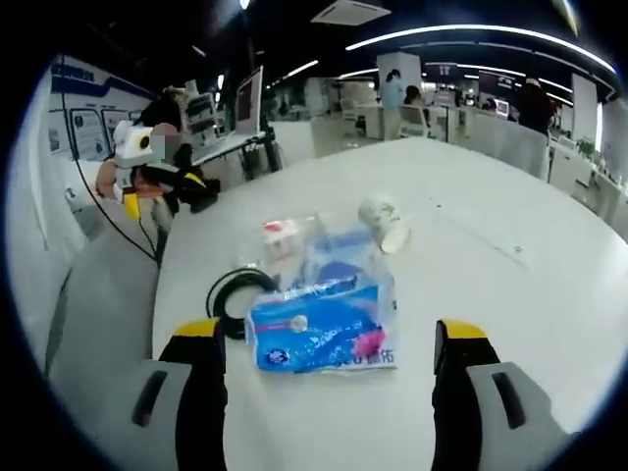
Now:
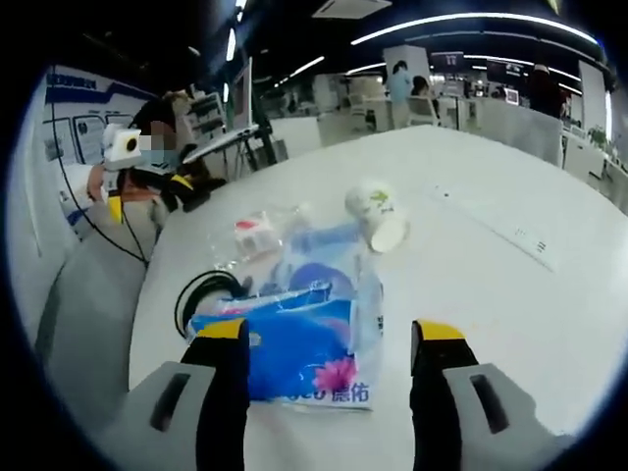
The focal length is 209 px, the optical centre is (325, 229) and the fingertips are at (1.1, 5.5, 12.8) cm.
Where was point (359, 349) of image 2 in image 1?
[384, 323]
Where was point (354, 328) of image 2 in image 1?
[380, 307]
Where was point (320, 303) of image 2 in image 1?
[353, 290]
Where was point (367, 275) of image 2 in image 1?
[381, 270]
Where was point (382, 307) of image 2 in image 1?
[394, 294]
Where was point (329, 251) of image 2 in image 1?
[346, 252]
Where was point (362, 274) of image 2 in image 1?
[377, 269]
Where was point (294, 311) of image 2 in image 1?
[334, 297]
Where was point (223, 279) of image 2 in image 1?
[253, 276]
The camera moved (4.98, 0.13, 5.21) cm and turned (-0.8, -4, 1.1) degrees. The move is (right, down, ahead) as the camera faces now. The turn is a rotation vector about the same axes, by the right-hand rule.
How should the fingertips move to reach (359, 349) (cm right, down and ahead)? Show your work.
Same point in image 1: (384, 323)
Lens distortion: too large to triangulate
Estimated depth ≈ 15.0 cm
Right of the camera ≈ 2.9 cm
Down from the camera ≈ 10.0 cm
From the fingertips = (right, down, depth) − fingertips = (2.9, 10.0, 15.0) − (1.1, 5.5, 12.8) = (1.8, 4.5, 2.2) cm
Between the fingers? no
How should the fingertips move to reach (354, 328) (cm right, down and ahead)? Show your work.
Same point in image 1: (380, 307)
Lens distortion: too large to triangulate
Estimated depth ≈ 14.3 cm
Right of the camera ≈ 2.2 cm
Down from the camera ≈ 7.5 cm
From the fingertips = (right, down, depth) − fingertips = (2.2, 7.5, 14.3) − (1.1, 5.5, 12.8) = (1.1, 2.0, 1.5) cm
Between the fingers? no
